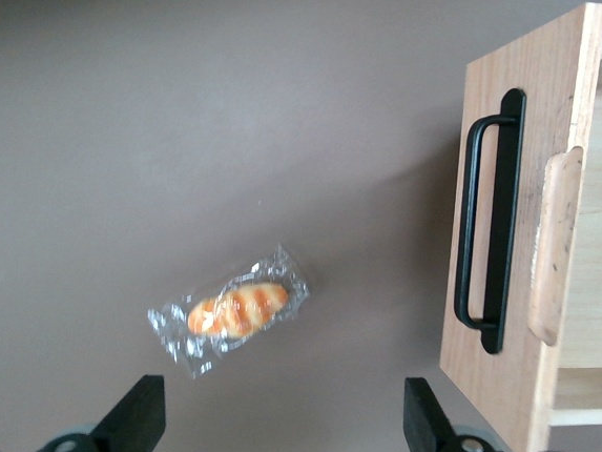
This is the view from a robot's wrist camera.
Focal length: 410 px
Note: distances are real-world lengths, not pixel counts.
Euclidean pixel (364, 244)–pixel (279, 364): 20 cm.
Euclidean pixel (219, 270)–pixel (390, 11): 39 cm.
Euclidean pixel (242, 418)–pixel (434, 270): 33 cm.
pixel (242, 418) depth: 55 cm.
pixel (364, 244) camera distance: 54 cm.
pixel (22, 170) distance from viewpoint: 48 cm.
